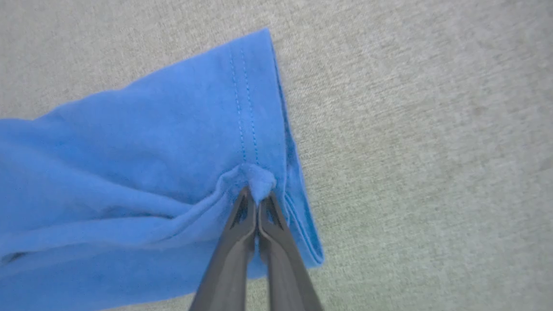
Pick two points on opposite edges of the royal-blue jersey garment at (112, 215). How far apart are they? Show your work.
True span ≈ 11.2 cm
Edge pixels: (84, 98), (133, 302)
Span in the image = √((133 − 84)² + (302 − 98)²) = 210 px
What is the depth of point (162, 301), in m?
0.130
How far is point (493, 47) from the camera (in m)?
0.088
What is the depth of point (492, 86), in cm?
8.9
